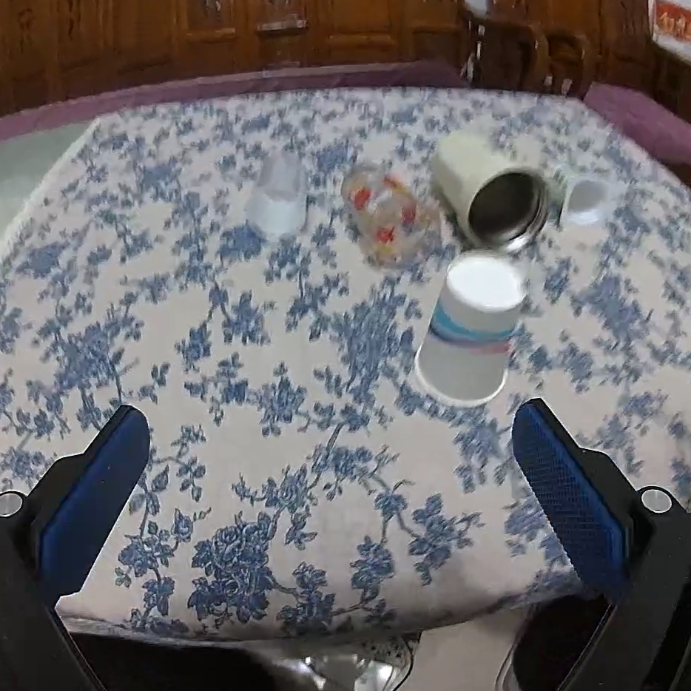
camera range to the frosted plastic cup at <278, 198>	434 millimeters
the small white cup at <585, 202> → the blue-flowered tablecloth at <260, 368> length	390 millimeters
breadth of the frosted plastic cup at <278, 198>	51 millimeters
